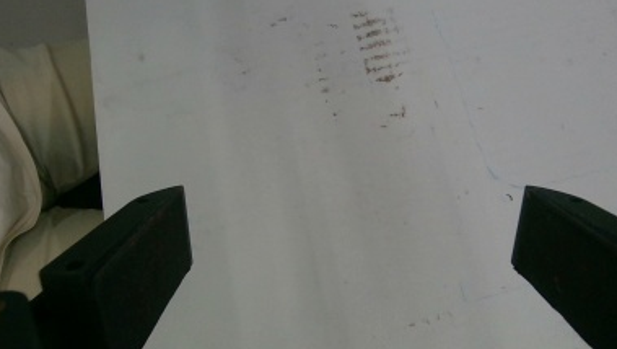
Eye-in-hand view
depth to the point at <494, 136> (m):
0.292
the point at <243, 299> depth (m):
0.248
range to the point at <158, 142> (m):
0.275
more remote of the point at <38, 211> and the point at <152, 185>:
point at <38, 211>
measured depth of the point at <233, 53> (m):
0.299
